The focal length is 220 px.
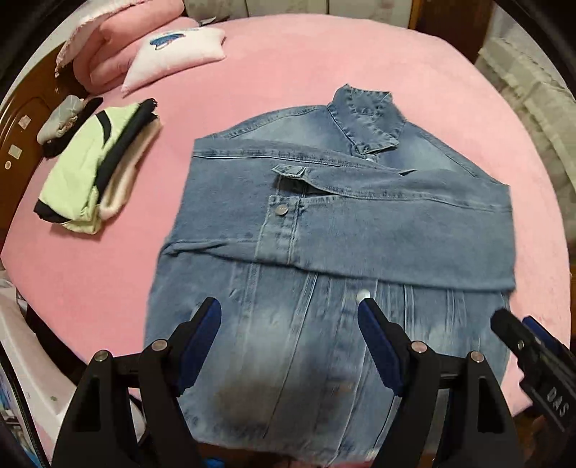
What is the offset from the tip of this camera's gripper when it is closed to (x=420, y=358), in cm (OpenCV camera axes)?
(5.0, 0.8, -6.7)

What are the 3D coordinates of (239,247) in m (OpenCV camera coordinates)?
(-0.057, 0.004, 0.262)

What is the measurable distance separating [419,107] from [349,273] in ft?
1.334

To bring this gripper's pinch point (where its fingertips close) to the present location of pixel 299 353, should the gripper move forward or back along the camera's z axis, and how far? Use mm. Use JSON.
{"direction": "forward", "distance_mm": 83}

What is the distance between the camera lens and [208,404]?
0.195m

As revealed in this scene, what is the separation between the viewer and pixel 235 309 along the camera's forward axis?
0.236 metres

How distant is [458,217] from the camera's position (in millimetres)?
256

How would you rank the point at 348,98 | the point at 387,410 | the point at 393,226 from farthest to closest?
the point at 348,98
the point at 393,226
the point at 387,410

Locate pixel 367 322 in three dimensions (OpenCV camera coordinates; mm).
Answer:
(39, 38, 98)

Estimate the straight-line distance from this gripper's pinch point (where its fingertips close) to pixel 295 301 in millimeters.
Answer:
109

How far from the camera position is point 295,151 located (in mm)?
310

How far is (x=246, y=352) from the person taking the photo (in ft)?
0.713

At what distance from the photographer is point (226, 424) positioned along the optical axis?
0.610 ft

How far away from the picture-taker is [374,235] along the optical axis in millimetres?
255

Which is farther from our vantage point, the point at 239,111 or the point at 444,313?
the point at 239,111

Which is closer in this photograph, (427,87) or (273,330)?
(273,330)

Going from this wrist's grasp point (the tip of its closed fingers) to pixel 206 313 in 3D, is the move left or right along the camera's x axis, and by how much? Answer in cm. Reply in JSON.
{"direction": "left", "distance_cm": 3.7}

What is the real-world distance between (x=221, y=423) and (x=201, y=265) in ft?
0.649

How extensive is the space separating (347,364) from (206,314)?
17.8 cm

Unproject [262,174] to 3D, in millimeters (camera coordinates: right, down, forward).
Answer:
(-35, -97, 299)

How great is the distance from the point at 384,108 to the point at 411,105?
94 mm

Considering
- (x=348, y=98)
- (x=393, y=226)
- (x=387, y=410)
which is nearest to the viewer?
(x=387, y=410)

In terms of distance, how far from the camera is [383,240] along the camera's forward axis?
252 millimetres

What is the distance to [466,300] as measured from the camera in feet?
0.700

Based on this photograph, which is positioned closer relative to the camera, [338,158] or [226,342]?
[226,342]

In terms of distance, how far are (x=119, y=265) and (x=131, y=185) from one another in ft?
0.489
